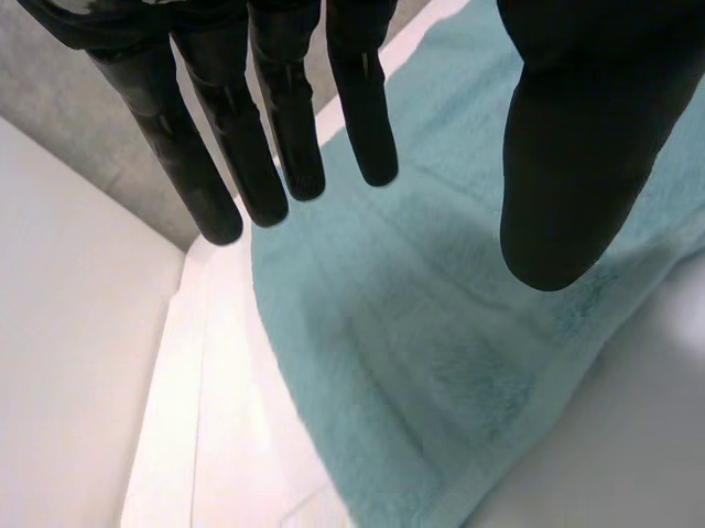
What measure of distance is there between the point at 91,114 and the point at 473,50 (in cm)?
49.5

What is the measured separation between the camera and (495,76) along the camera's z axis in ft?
0.98

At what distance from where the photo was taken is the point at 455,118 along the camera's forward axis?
29.8cm

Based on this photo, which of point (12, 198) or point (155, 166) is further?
point (155, 166)

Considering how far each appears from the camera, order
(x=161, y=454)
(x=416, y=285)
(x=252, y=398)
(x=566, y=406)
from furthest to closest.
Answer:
(x=161, y=454) > (x=252, y=398) > (x=416, y=285) > (x=566, y=406)

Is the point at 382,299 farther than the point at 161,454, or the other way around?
the point at 161,454

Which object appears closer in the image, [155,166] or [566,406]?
[566,406]

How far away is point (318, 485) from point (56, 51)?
613 mm

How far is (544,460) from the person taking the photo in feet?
0.41

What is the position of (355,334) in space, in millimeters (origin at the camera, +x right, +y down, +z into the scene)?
(1, 35, 224)

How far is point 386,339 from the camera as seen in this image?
205 millimetres

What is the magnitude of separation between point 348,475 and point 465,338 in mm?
72

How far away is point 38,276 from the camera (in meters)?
0.39

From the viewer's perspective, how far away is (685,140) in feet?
0.53

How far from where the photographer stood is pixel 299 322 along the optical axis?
0.27m

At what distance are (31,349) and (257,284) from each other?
17.7 cm

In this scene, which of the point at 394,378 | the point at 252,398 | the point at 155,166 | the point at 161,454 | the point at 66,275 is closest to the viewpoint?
the point at 394,378

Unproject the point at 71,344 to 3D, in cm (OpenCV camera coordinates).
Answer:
(-23.7, 6.5, 36.0)

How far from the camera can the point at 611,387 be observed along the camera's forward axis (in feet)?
0.41

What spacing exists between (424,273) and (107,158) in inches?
21.95

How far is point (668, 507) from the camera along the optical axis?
102mm

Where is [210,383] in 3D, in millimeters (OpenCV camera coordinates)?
(-102, 83, 309)

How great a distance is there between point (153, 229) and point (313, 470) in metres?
0.57
